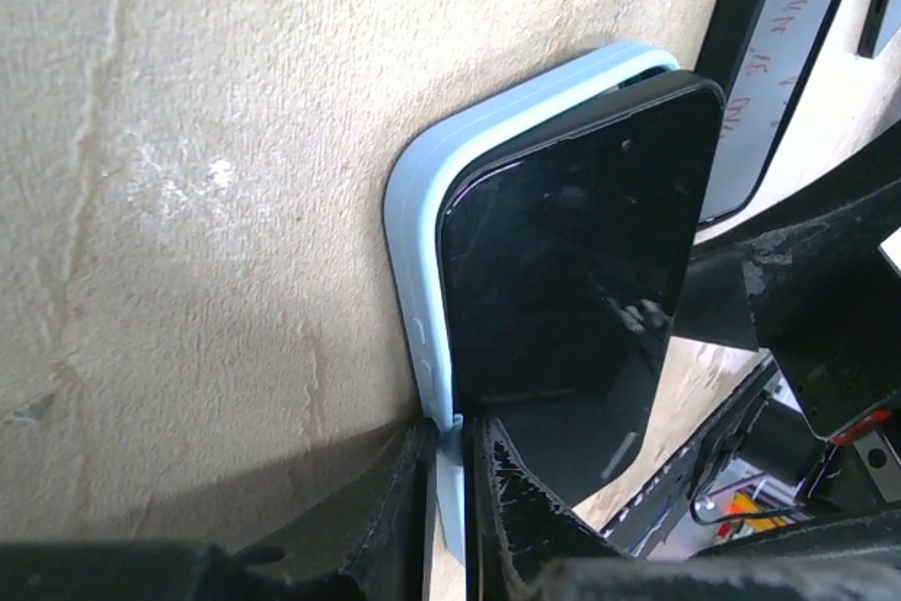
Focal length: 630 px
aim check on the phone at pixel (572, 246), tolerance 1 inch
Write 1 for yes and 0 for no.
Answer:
0
